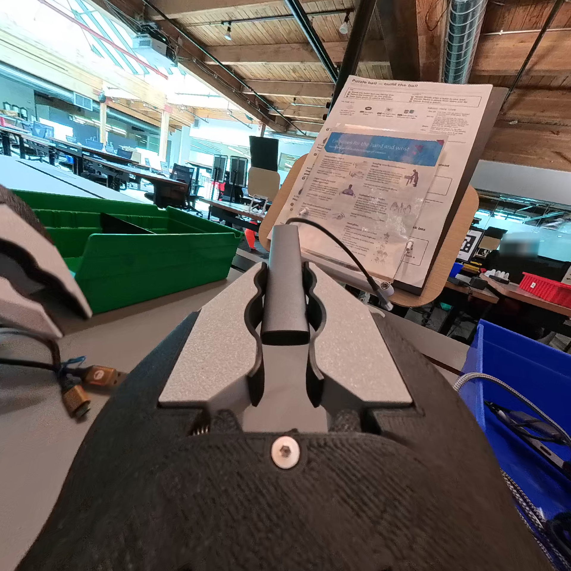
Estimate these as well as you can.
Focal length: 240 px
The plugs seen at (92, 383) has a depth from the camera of 19.7 centimeters.
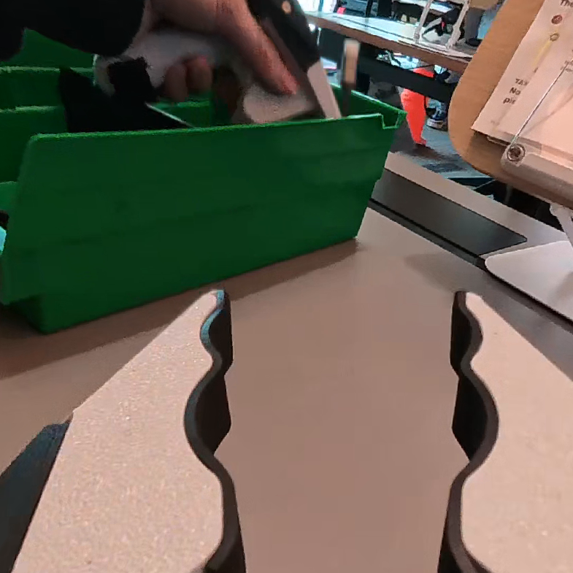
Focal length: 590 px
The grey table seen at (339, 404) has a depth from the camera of 29.0 centimeters.
